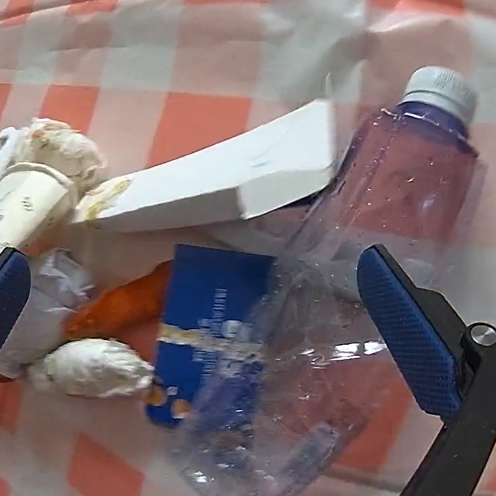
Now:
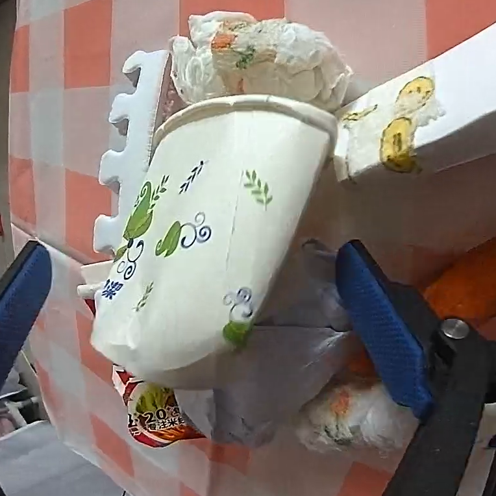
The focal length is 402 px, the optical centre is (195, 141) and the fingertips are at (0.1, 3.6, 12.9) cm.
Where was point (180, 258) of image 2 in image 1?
out of view
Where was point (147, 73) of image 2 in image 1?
[10, 141]
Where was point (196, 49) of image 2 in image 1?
[28, 136]
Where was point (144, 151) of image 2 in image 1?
out of view
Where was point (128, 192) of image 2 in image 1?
out of view
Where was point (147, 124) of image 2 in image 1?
[0, 170]
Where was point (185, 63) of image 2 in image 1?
[20, 142]
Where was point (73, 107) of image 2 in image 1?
out of view
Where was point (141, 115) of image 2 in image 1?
out of view
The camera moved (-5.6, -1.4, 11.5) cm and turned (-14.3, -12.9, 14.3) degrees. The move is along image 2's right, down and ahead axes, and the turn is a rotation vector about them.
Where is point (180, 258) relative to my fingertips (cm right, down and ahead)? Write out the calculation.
Match in image 1: out of view, so can't triangulate
Depth by eye: about 9.6 cm
Right of the camera = (x - centre x) * depth / focal length = (180 - 195) * 9.6 / 402 = -0.4 cm
Down from the camera = (y - centre y) * depth / focal length = (258 - 141) * 9.6 / 402 = 2.8 cm
Offset = (right, down, depth) - fingertips = (-0.4, 2.8, 9.6) - (0.1, 3.6, 12.9) = (-0.5, -0.8, -3.3) cm
Between the fingers? maybe
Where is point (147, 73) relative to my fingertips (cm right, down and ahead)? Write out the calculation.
Match in image 1: (10, 141)
Lens distortion: too large to triangulate
Depth by eye: about 17.4 cm
Right of the camera = (x - centre x) * depth / focal length = (147 - 195) * 17.4 / 402 = -2.1 cm
Down from the camera = (y - centre y) * depth / focal length = (73 - 141) * 17.4 / 402 = -2.9 cm
Offset = (right, down, depth) - fingertips = (-2.1, -2.9, 17.4) - (0.1, 3.6, 12.9) = (-2.2, -6.5, 4.5) cm
Between the fingers? no
